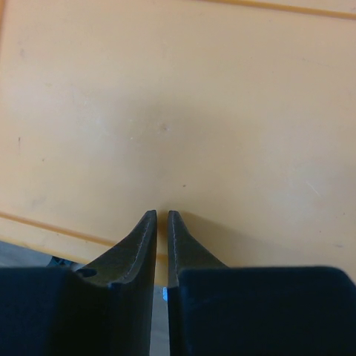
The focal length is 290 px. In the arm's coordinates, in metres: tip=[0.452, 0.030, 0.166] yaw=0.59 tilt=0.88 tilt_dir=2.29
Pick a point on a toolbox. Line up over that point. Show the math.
Toolbox: at (187, 111)
Spot straight below the gripper: (163, 217)
Offset right in the picture ≈ 0.013 m
Offset up in the picture ≈ 0.054 m
Picture right, in the arm's axes = (cos(yaw), sin(yaw)) = (cos(0.59), sin(0.59)) = (0.831, 0.556)
Picture up, in the arm's axes = (-sin(yaw), cos(yaw)) = (-0.556, 0.831)
Move = offset right × picture right + offset up × picture up = 0.013 × (0.831, 0.556) + 0.054 × (-0.556, 0.831) = (-0.019, 0.052) m
Goal = tip + move = (0.452, 0.030) + (-0.019, 0.052) = (0.433, 0.082) m
Length of the move = √((-0.019)² + 0.052²) = 0.055 m
Lined up already (within 0.02 m)? 0.055 ≥ 0.02, so no
